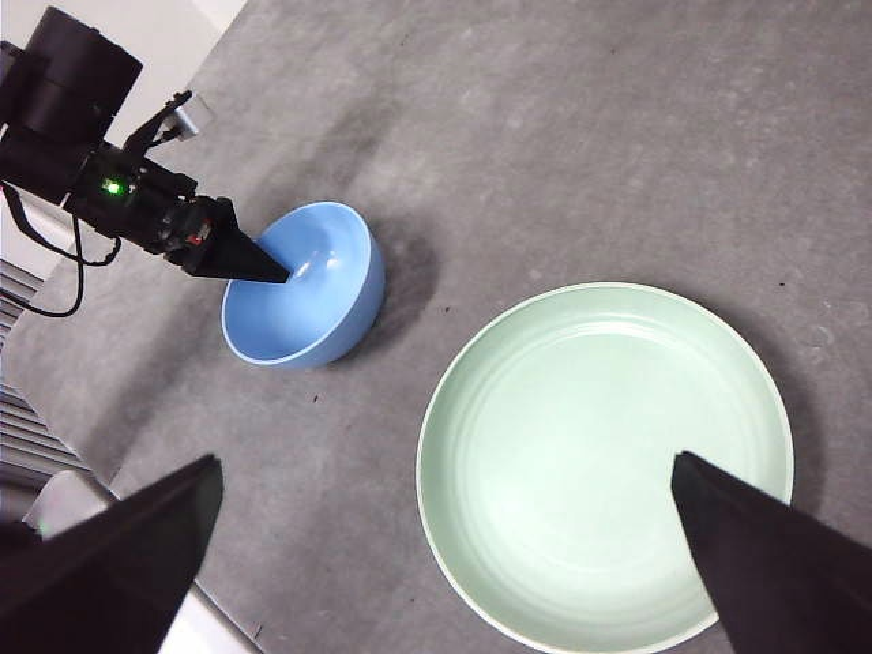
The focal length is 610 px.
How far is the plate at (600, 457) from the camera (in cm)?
31.5
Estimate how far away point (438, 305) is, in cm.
44.6
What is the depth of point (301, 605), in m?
0.390
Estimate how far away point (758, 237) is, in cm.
35.9
